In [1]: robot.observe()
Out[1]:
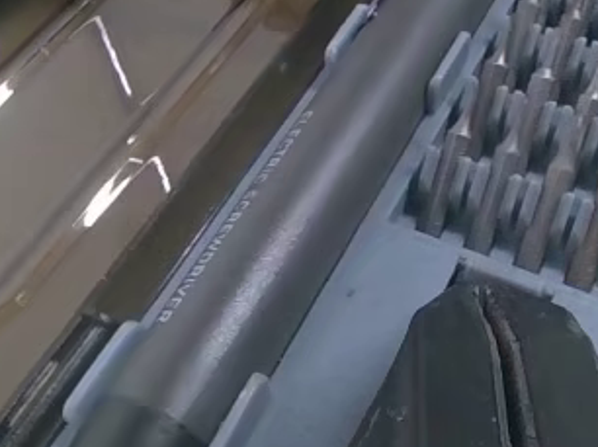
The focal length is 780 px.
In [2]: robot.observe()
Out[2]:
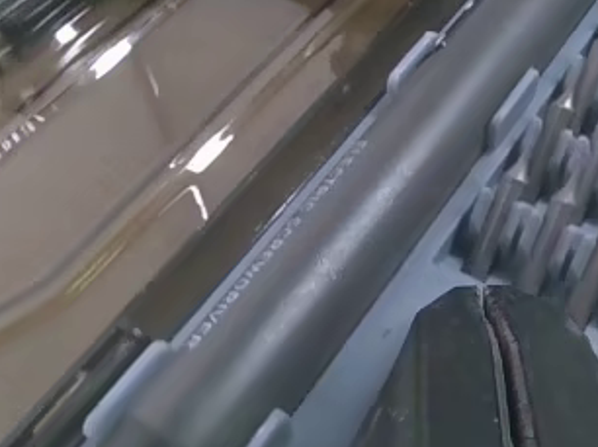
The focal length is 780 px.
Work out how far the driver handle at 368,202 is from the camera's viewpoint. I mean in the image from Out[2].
12.1 cm
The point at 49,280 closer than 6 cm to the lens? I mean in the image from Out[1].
no
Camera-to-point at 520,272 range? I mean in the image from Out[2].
11.9 cm
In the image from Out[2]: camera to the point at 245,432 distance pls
10.1 cm
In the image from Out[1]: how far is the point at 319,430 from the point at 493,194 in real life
5.1 cm
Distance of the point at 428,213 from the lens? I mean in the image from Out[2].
12.7 cm
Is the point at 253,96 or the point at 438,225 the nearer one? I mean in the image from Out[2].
the point at 438,225
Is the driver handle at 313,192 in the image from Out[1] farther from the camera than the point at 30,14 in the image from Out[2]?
no
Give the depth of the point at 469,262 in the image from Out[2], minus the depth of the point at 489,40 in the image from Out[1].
-3.7 cm
